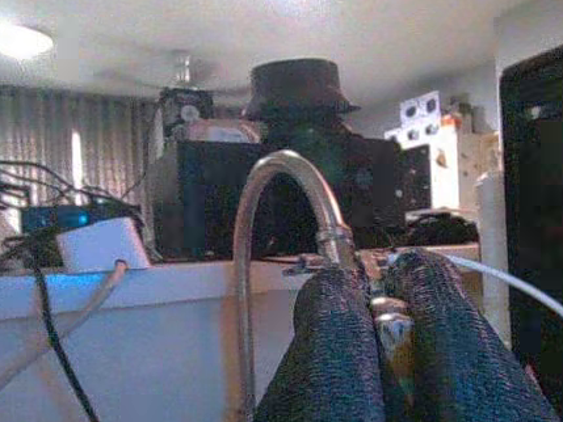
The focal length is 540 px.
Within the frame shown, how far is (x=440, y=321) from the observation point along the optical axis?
0.07 m

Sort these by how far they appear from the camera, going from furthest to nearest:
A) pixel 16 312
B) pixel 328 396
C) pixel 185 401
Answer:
pixel 185 401 > pixel 16 312 > pixel 328 396

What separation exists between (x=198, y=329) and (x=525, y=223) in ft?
1.20

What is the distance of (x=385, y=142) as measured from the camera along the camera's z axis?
28.64 inches

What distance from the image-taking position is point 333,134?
70.3cm

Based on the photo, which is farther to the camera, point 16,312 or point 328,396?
point 16,312

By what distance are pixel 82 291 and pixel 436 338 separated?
1.451 feet

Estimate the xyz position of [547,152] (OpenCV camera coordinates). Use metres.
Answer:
(0.276, -0.061, 0.529)

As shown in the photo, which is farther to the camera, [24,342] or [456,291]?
[24,342]

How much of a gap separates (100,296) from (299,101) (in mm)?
389

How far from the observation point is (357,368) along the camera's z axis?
6.4cm

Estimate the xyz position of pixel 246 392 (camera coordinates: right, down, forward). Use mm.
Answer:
(-34, 176, 505)

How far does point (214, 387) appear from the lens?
531mm

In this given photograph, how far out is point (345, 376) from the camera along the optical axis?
0.206ft

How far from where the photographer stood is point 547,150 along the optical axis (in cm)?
52.9

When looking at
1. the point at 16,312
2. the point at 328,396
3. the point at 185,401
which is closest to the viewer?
the point at 328,396

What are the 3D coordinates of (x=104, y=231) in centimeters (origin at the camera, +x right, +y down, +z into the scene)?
(-15.1, 1.8, 47.0)

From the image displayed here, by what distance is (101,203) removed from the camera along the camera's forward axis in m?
0.50

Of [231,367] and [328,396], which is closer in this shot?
[328,396]

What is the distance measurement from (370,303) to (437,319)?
12mm

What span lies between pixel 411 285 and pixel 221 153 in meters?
0.59

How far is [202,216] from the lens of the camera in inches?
25.13

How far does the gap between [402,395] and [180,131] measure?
637 mm
